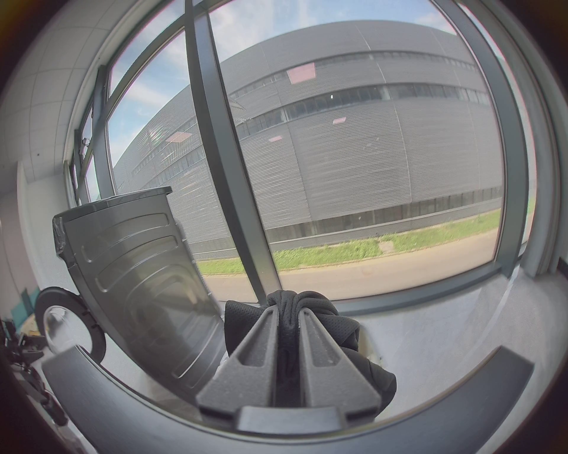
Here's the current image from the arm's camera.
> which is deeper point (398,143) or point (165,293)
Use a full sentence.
Of the two, point (398,143) and point (165,293), the farther is point (398,143).
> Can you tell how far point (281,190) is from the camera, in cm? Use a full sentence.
In this image, the depth of point (281,190) is roughly 65.9 cm.
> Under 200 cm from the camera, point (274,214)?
yes
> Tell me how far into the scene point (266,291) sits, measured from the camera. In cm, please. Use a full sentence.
From where the picture was taken, point (266,291) is about 67.4 cm away.
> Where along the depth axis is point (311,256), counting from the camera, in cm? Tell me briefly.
The camera sees point (311,256) at a depth of 73.5 cm.
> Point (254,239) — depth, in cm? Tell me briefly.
The depth at point (254,239) is 65.2 cm.
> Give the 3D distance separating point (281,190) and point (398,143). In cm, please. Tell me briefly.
Point (281,190) and point (398,143) sit about 53.2 cm from each other.
